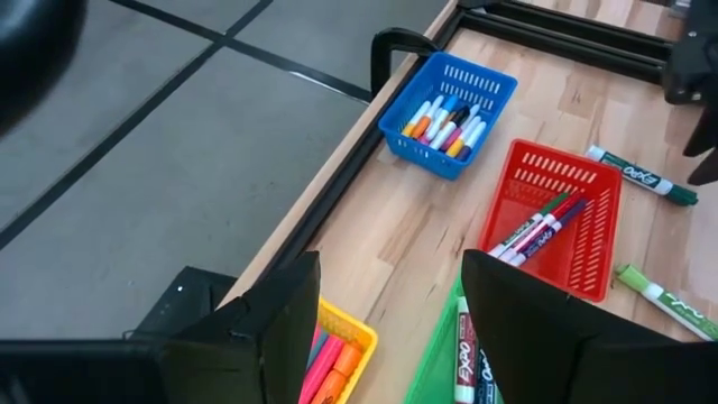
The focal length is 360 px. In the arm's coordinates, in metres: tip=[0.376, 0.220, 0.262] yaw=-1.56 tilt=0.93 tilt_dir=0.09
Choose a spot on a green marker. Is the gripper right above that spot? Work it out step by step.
Green marker: pixel (662, 297)
Going straight down, the gripper lands at: (404, 384)
Offset right in the image ≈ 0.254 m
Offset up in the image ≈ 0.071 m
Image right, in the arm's axes = (cos(yaw), sin(yaw)) = (cos(-1.56), sin(-1.56)) = (0.011, -1.000)
Image up, in the arm's axes = (-sin(yaw), cos(yaw)) = (1.000, 0.011)
Move = offset right × image right + offset up × image up = 0.254 × (0.011, -1.000) + 0.071 × (1.000, 0.011) = (0.074, -0.253) m
Target = tip + move = (0.376, 0.220) + (0.074, -0.253) = (0.450, -0.033) m
Distance to move = √(0.074² + (-0.253)²) = 0.264 m
Lined up (within 0.02 m)? 0.264 ≥ 0.02, so no
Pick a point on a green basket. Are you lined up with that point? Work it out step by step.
Green basket: pixel (432, 385)
Going straight down, the gripper lands at: (404, 384)
Offset right in the image ≈ 0.026 m
Offset up in the image ≈ -0.002 m
Image right, in the arm's axes = (cos(yaw), sin(yaw)) = (cos(-1.56), sin(-1.56)) = (0.011, -1.000)
Image up, in the arm's axes = (-sin(yaw), cos(yaw)) = (1.000, 0.011)
Move = offset right × image right + offset up × image up = 0.026 × (0.011, -1.000) + (-0.002) × (1.000, 0.011) = (-0.002, -0.026) m
Target = tip + move = (0.376, 0.220) + (-0.002, -0.026) = (0.374, 0.194) m
Distance to move = √((-0.002)² + (-0.026)²) = 0.026 m
Lined up (within 0.02 m)? 0.026 ≥ 0.02, so no
